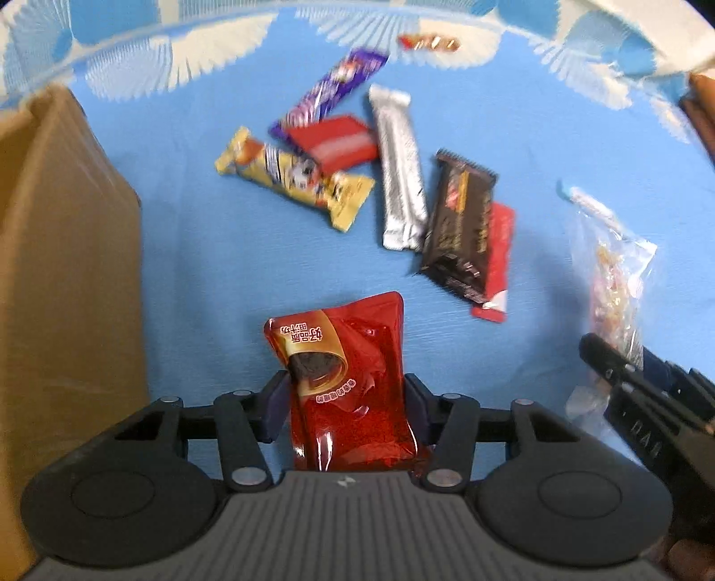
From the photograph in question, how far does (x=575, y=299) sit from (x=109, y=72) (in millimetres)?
574

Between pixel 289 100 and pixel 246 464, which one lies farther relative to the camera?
pixel 289 100

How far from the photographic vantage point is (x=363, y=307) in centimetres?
16.6

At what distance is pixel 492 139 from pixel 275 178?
0.671 feet

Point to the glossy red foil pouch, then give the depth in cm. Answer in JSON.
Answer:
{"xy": [349, 385], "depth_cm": 15.0}

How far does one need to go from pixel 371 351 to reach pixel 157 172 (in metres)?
0.231

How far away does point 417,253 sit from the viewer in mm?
227

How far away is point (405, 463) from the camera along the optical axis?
0.134 metres

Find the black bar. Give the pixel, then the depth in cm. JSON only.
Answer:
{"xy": [460, 228], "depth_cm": 22.3}

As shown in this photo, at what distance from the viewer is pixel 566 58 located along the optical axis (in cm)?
34.0

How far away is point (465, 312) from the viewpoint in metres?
0.218

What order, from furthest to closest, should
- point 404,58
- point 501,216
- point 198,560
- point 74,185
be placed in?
point 404,58 > point 501,216 > point 74,185 > point 198,560

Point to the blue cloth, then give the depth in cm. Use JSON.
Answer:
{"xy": [200, 250], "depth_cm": 21.7}

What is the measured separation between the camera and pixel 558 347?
0.215m

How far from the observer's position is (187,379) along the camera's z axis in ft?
0.627

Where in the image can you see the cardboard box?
(58, 277)

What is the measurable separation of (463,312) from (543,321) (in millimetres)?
69

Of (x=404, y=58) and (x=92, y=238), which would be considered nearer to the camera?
(x=92, y=238)

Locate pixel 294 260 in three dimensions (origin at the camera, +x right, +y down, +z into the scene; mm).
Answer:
(-36, -26, 219)

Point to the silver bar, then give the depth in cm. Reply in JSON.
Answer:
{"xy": [400, 165], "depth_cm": 23.5}

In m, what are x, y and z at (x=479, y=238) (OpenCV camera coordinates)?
(0.094, -0.043, 0.224)

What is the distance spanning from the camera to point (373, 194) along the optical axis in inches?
9.35
